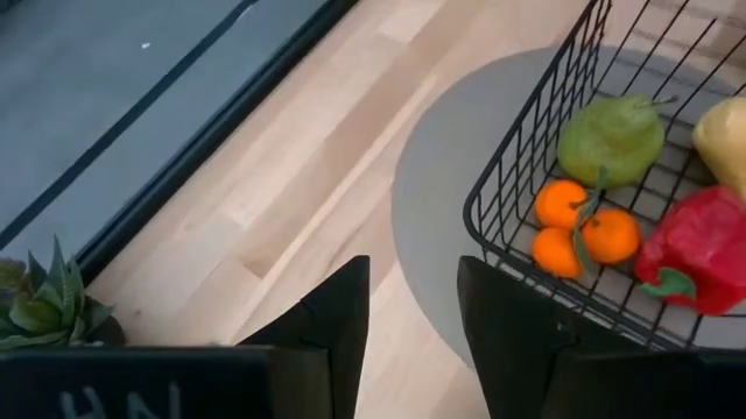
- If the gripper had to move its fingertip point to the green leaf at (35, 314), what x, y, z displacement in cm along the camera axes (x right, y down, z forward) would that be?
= (-25.0, 5.3, 15.3)
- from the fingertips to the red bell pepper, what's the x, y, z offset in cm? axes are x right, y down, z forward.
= (20.7, 1.6, 14.8)
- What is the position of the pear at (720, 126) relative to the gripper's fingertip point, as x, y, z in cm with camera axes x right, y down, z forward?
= (27.5, -9.0, 19.8)
